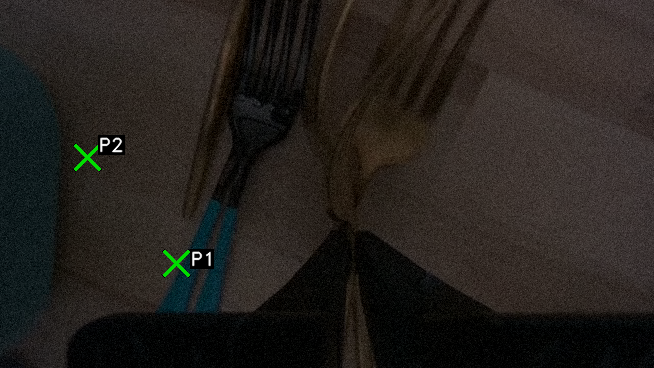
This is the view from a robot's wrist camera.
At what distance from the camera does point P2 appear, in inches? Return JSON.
{"estimate_in": 5.2}
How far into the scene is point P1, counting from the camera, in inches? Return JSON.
{"estimate_in": 5.4}
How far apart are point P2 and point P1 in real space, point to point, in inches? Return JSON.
{"estimate_in": 2.2}
